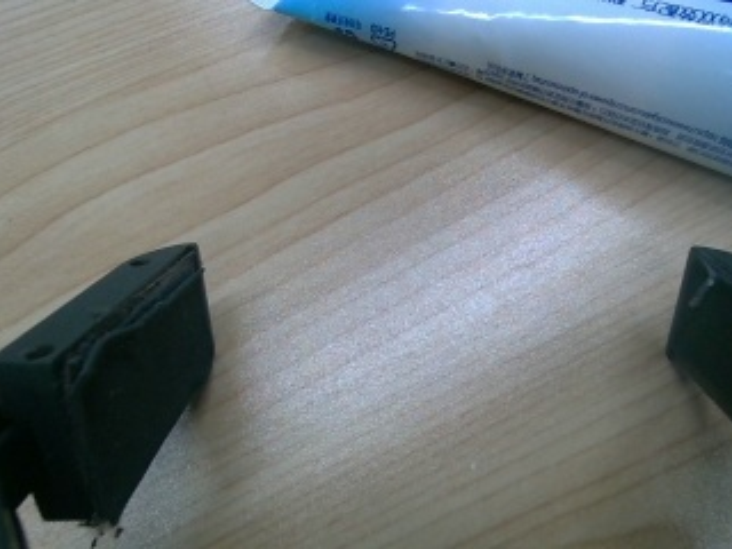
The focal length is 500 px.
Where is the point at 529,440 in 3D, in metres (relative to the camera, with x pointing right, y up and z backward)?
(0.031, -0.031, -0.091)

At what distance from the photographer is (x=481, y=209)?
11.1 centimetres

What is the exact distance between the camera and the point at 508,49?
0.106 metres

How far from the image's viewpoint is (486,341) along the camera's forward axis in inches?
3.91

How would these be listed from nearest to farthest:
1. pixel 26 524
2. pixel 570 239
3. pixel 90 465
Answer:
pixel 90 465 → pixel 26 524 → pixel 570 239

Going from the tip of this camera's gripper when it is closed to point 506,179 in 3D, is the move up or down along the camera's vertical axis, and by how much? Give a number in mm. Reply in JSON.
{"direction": "up", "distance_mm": 24}

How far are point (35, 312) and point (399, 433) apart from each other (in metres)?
0.079

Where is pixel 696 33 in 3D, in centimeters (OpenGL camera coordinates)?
(6.4, 4.7, -9.0)

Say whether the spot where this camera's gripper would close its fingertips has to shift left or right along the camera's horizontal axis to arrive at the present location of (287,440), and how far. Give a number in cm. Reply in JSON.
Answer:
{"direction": "left", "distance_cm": 3.4}

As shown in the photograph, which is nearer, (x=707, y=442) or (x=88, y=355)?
(x=88, y=355)

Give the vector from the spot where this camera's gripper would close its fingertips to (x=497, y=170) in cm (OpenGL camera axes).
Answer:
(1.1, 2.7, -0.5)

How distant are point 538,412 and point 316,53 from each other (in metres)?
0.104

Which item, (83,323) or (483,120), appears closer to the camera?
(83,323)

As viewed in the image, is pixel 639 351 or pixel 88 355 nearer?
pixel 88 355

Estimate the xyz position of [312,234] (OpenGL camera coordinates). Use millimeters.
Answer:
(-12, 9, -111)

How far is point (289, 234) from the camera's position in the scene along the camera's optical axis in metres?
0.112

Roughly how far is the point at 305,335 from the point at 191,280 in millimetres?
28

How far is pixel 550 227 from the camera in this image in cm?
10.8

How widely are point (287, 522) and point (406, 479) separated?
2.2cm

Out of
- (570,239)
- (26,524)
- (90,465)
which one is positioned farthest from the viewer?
(570,239)

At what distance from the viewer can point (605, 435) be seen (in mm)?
90

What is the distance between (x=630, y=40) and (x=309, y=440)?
0.101 metres

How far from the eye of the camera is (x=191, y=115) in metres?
0.126

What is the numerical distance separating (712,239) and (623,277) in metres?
0.024

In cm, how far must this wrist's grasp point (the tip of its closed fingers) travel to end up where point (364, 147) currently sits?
3.9

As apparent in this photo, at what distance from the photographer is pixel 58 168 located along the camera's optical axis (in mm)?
122

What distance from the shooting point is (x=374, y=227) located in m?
0.111
